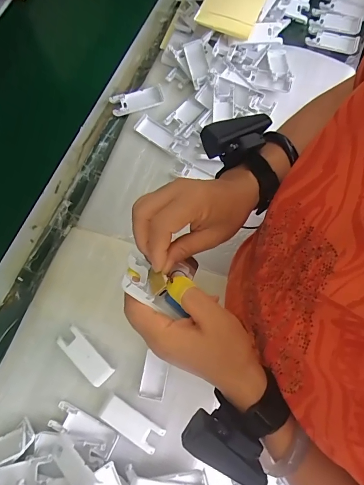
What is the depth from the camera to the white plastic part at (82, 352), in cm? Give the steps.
Edges: (60, 336), (102, 384)
Real size parallel to the image plane ≈ 10.4 cm
Apparent size = √((102 − 60)² + (384 − 336)²) = 64 px
Focal length ≈ 330 px
Depth = focal length × real size / apparent size = 330 × 10.4 / 64 = 53.6 cm
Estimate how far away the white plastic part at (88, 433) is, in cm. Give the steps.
Edges: (58, 405), (117, 442)
Real size parallel to the image plane ≈ 10.7 cm
Apparent size = √((117 − 58)² + (442 − 405)²) = 70 px
Depth = focal length × real size / apparent size = 330 × 10.7 / 70 = 50.4 cm
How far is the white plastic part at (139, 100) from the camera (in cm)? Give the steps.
Edges: (112, 110), (163, 97)
Real size parallel to the image plane ≈ 10.5 cm
Apparent size = √((163 − 112)² + (110 − 97)²) = 53 px
Depth = focal length × real size / apparent size = 330 × 10.5 / 53 = 65.4 cm
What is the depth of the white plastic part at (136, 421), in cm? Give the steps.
Edges: (100, 411), (155, 450)
Real size parallel to the image plane ≈ 10.2 cm
Apparent size = √((155 − 100)² + (450 − 411)²) = 67 px
Depth = focal length × real size / apparent size = 330 × 10.2 / 67 = 50.2 cm
